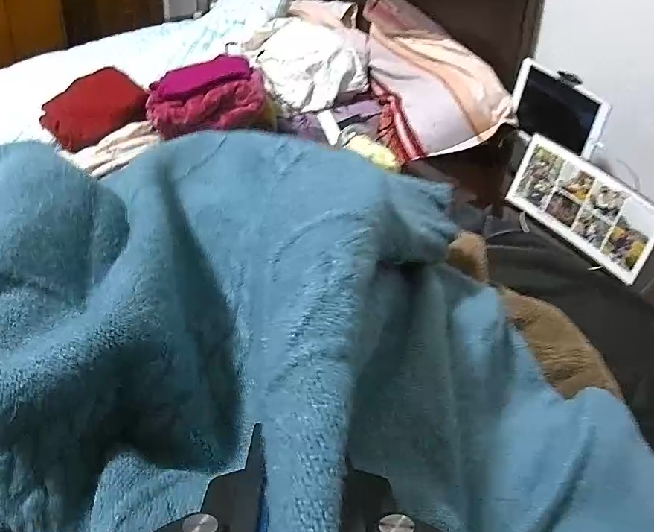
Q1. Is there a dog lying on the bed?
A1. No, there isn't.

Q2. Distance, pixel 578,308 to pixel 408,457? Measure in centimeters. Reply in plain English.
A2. ~25.8cm

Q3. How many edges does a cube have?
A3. A cube has twelve edges.

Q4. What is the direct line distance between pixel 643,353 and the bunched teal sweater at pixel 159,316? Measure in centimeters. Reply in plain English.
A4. Roughly 37.4cm.

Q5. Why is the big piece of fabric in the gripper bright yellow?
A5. The fabric in the gripper is actually blue, not bright yellow.

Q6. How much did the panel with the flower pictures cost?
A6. Can't tell from the photo.

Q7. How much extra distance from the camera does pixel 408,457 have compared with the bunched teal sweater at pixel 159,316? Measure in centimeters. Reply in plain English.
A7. Depth difference is 2.9cm.

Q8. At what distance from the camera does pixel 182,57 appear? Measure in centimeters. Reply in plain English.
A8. That's 126.7cm.

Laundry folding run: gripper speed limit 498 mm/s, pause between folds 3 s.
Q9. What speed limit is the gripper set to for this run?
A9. The gripper speed limit is 498 mm/s.

